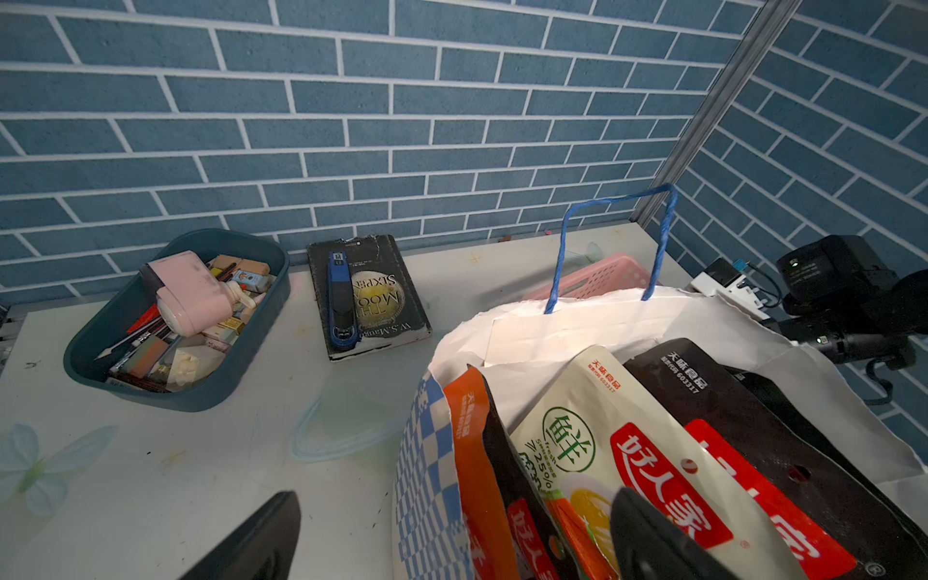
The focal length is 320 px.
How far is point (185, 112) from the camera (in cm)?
36.8
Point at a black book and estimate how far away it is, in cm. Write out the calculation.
Position in the image: (388, 307)
Edge pixels: (317, 303), (412, 283)
Apparent span = √((412 - 317)² + (303 - 283)²) = 97 px
Real span ≈ 14.5 cm
Depth = focal length × real span / apparent span = 320 × 14.5 / 97 = 47.8 cm
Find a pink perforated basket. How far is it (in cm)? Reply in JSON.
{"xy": [616, 272], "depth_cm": 58.5}
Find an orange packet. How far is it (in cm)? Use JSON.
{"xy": [465, 393], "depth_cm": 18.0}
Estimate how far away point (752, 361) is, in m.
0.222
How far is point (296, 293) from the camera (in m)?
0.509
